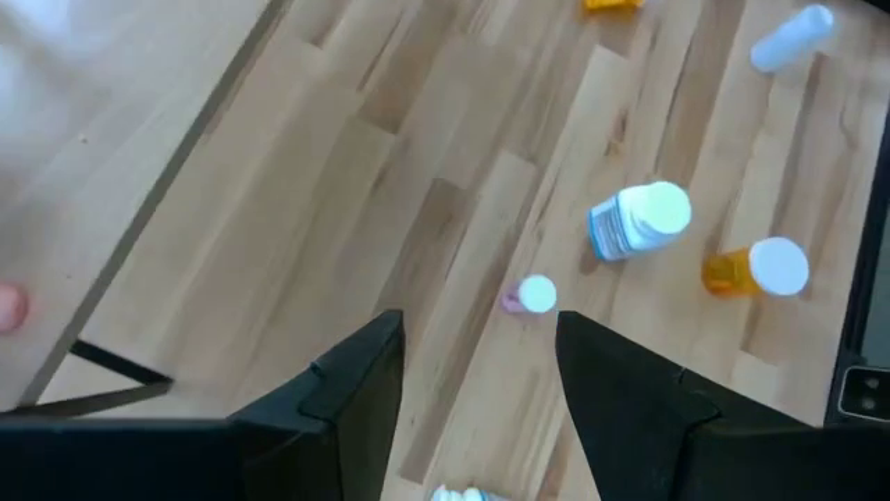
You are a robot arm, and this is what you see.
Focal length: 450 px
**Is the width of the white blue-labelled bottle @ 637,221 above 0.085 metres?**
no

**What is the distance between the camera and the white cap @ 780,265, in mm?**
344

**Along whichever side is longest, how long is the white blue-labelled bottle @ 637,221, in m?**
0.084

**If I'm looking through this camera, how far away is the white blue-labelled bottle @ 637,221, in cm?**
32.5

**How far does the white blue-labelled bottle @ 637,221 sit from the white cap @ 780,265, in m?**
0.125

